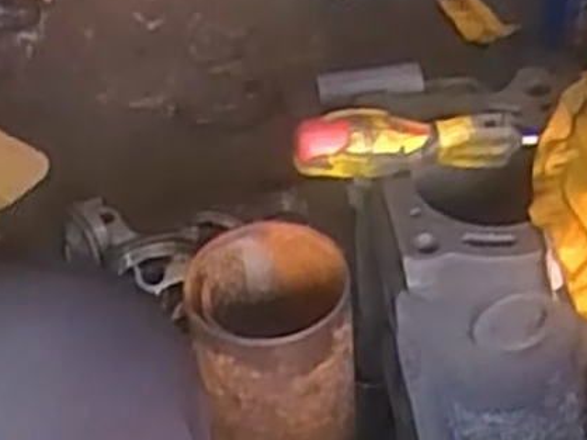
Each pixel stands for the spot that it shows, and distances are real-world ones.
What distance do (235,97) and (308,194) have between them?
0.523 ft

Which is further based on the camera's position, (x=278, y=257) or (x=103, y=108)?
(x=103, y=108)

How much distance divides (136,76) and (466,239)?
69.0 centimetres

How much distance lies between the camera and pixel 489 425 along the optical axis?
24.86 inches

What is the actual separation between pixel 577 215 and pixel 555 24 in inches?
19.17

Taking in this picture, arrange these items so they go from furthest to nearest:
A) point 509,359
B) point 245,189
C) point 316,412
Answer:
point 245,189 > point 316,412 > point 509,359

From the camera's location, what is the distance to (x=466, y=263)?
0.550 meters

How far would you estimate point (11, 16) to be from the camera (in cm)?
120.5

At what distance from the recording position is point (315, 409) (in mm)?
677

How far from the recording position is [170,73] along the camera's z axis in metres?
1.149

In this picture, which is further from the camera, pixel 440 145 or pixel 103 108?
pixel 103 108

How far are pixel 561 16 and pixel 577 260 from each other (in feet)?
1.614

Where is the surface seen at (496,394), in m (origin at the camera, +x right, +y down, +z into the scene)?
(0.116, 0.099, 0.627)

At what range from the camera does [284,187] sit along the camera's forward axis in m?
0.955

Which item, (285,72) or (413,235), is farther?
(285,72)

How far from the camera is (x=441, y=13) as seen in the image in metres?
1.143

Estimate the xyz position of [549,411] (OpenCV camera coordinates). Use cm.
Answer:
(14.7, 11.0, 63.0)

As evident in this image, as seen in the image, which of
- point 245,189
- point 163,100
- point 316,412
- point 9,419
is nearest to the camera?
point 9,419

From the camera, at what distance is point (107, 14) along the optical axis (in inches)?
47.39

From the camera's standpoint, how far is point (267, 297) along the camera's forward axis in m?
0.718

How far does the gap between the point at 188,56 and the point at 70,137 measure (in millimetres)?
145

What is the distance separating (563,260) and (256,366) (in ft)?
0.636

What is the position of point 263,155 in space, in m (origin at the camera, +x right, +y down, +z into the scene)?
(-0.026, -0.057, 0.996)
